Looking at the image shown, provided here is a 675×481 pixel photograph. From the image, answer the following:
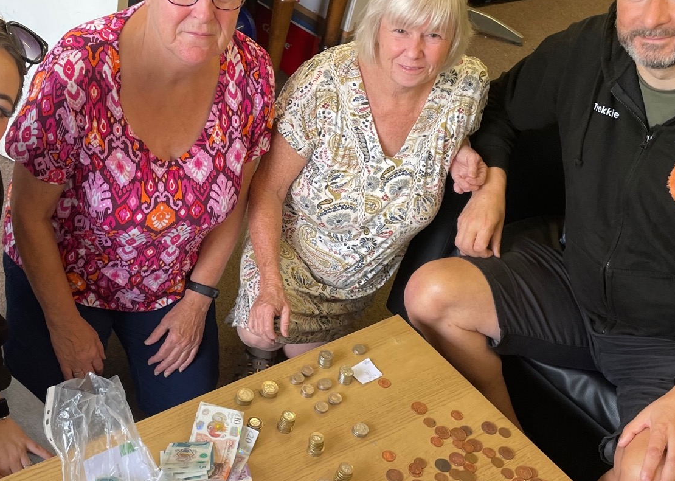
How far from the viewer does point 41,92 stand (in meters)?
1.46

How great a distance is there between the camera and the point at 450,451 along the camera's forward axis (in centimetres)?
145

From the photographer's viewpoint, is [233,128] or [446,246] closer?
[233,128]

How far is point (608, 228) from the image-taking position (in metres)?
2.03

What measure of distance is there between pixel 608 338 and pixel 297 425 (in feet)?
3.03

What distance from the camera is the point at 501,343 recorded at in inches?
78.7

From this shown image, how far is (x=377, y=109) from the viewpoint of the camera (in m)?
1.89

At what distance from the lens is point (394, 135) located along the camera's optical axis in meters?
1.91

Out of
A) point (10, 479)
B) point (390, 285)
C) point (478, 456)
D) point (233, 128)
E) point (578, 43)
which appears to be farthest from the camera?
point (390, 285)

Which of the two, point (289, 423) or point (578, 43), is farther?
point (578, 43)

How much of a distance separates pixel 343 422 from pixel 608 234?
0.93m

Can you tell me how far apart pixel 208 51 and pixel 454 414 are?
83 cm

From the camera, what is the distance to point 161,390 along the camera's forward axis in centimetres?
191

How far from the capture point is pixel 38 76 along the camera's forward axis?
1.50 m

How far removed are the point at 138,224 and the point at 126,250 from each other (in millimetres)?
94

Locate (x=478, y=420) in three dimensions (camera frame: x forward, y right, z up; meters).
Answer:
(1.53, 0.26, -0.34)

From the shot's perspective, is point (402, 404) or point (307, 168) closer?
point (402, 404)

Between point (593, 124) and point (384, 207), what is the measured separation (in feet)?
1.82

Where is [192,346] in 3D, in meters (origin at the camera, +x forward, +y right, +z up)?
(1.90, -0.35, -0.25)

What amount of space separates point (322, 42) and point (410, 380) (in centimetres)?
246

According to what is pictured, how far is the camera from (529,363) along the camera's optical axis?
206cm

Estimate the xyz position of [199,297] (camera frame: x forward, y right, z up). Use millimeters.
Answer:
(1907, -329, -135)

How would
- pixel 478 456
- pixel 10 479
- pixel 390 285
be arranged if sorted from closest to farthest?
1. pixel 10 479
2. pixel 478 456
3. pixel 390 285
